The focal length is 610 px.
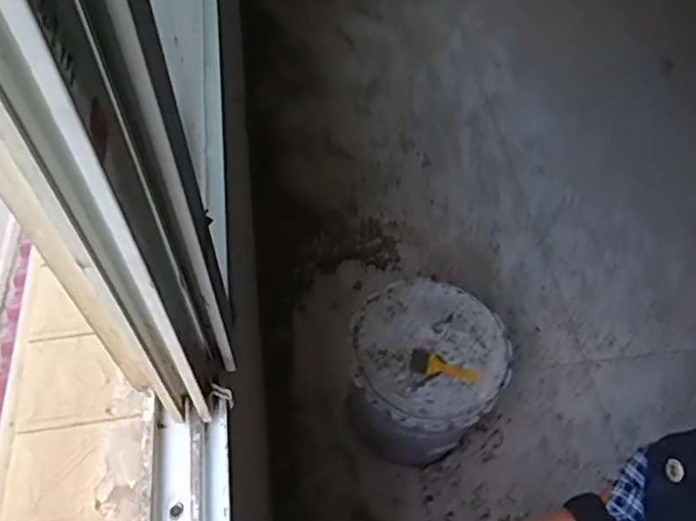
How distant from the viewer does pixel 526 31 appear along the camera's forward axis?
2072 millimetres

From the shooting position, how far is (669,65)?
1872 mm

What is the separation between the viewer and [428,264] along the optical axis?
1.61m

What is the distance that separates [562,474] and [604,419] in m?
0.17

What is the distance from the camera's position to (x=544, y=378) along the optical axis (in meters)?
1.44

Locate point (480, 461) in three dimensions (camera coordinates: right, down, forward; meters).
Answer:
(0.294, 0.445, 1.344)

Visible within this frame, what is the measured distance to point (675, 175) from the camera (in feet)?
6.50

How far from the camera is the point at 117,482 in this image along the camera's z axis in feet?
1.88

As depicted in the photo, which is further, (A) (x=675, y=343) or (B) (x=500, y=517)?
(A) (x=675, y=343)

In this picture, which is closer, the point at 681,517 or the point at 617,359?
the point at 681,517

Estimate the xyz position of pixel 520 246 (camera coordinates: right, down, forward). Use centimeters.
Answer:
(45.5, -3.6, 159.9)

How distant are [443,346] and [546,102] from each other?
43.91 inches

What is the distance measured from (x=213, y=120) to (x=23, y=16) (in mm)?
508

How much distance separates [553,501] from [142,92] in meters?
1.29

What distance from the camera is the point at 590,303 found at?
1537mm

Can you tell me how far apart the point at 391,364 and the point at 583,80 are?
1.30 metres

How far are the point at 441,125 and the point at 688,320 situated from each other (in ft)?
2.81

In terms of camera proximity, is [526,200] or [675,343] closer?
[675,343]

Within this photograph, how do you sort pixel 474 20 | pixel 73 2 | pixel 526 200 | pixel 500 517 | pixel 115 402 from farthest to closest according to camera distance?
pixel 474 20, pixel 526 200, pixel 500 517, pixel 115 402, pixel 73 2

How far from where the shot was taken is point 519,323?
4.960 feet

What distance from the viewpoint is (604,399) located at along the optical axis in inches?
55.80

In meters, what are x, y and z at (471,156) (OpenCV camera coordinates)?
(0.366, -0.309, 1.795)

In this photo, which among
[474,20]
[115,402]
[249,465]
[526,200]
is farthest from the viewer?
[474,20]
